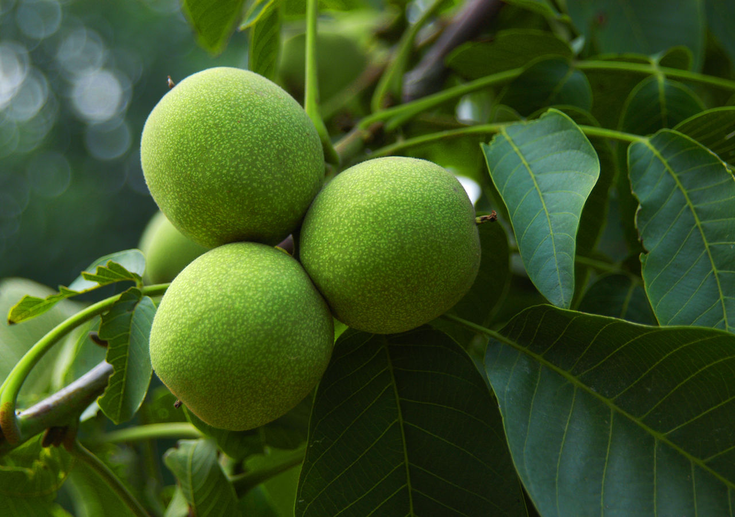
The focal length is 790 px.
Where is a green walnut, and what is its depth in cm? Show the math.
Pixel: (241, 335)
Endpoints: (201, 419), (282, 251)
Span in pixels = √((282 − 201)² + (419 − 251)²) = 187 px
Real span ≈ 4.6 cm
Distance = focal length × real span / span in pixels = 790 × 4.6 / 187 = 19.4 cm
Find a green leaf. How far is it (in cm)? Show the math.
Pixel: (545, 195)
Endpoints: (538, 118), (555, 304)
Span in pixels = √((555 − 538)² + (304 − 118)²) = 187 px
Real span ≈ 5.0 cm
Distance = focal length × real span / span in pixels = 790 × 5.0 / 187 = 21.1 cm
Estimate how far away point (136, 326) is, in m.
0.22
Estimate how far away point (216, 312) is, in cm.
19.2
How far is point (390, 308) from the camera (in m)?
0.20
